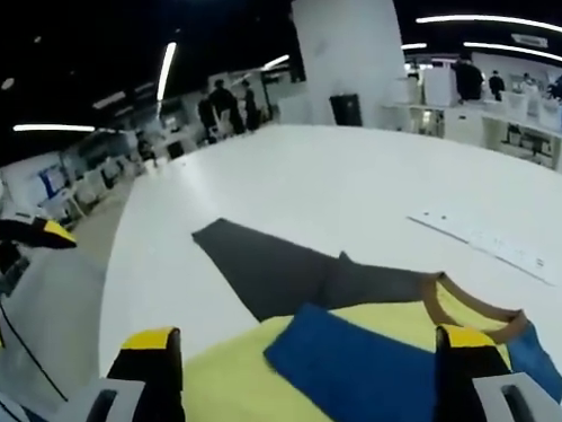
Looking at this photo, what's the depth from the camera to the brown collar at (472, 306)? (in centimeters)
~18.8 cm.

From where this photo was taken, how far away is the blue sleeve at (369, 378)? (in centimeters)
~16.6 cm.

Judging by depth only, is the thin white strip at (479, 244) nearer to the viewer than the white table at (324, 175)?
Yes.

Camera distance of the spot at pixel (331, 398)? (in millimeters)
~160 mm.

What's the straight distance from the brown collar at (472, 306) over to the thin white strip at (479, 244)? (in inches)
~5.2 in.

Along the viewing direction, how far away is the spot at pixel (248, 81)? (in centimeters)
~448.7 cm.

